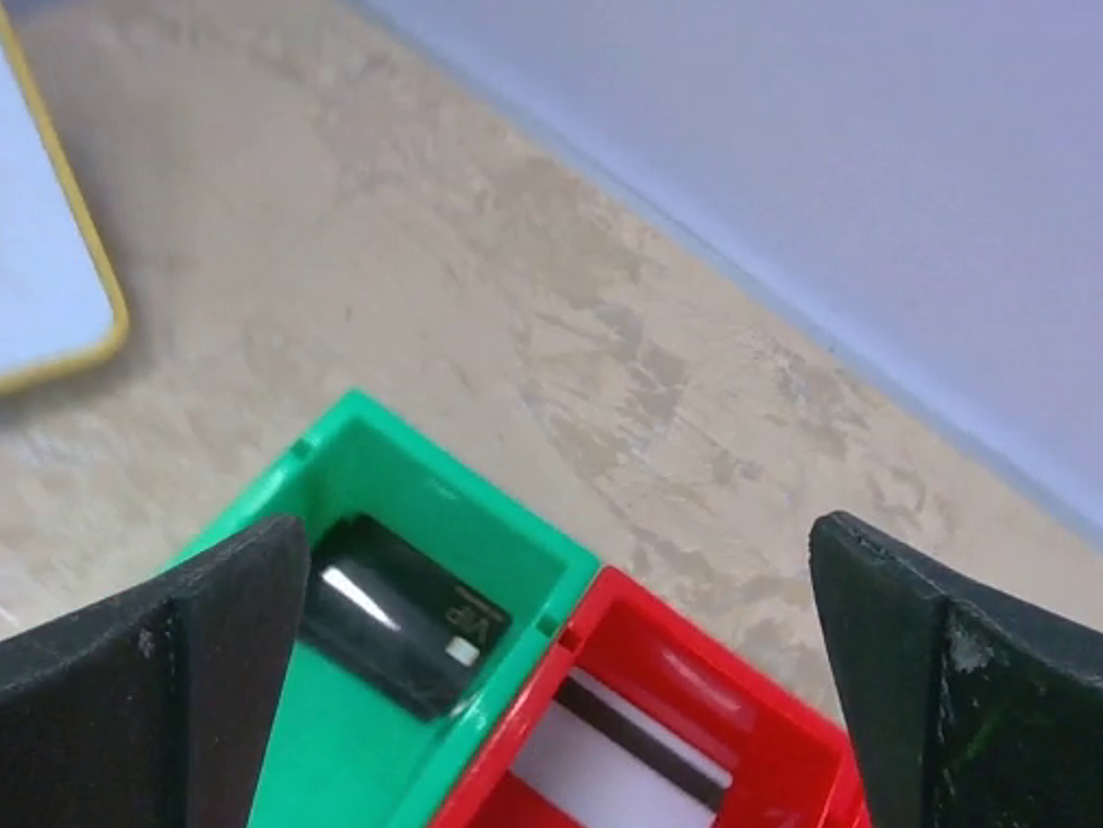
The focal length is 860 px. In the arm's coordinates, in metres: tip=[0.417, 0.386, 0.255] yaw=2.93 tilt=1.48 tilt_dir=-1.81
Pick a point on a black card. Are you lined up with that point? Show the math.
Black card: pixel (397, 615)
Going straight down, the gripper lands at: (452, 750)
Offset right in the picture ≈ -0.020 m
Offset up in the picture ≈ 0.071 m
Picture right, in the arm's axes = (cos(yaw), sin(yaw)) = (cos(2.93), sin(2.93)) = (-0.978, 0.210)
Picture up, in the arm's axes = (-sin(yaw), cos(yaw)) = (-0.210, -0.978)
Move = offset right × picture right + offset up × picture up = -0.020 × (-0.978, 0.210) + 0.071 × (-0.210, -0.978) = (0.005, -0.074) m
Target = tip + move = (0.417, 0.386) + (0.005, -0.074) = (0.422, 0.312) m
Length of the move = √(0.005² + (-0.074)²) = 0.074 m
Lined up (within 0.02 m)? 0.074 ≥ 0.02, so no
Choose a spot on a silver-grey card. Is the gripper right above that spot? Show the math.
Silver-grey card: pixel (624, 776)
Going straight down, the gripper lands at: (452, 750)
Offset right in the picture ≈ 0.080 m
Offset up in the picture ≈ 0.011 m, ignoring height (the point only appears below the landing spot because of the viewpoint)
Picture right, in the arm's axes = (cos(yaw), sin(yaw)) = (cos(2.93), sin(2.93)) = (-0.978, 0.210)
Picture up, in the arm's axes = (-sin(yaw), cos(yaw)) = (-0.210, -0.978)
Move = offset right × picture right + offset up × picture up = 0.080 × (-0.978, 0.210) + 0.011 × (-0.210, -0.978) = (-0.081, 0.006) m
Target = tip + move = (0.417, 0.386) + (-0.081, 0.006) = (0.336, 0.392) m
Length of the move = √((-0.081)² + 0.006²) = 0.081 m
Lined up (within 0.02 m)? 0.081 ≥ 0.02, so no
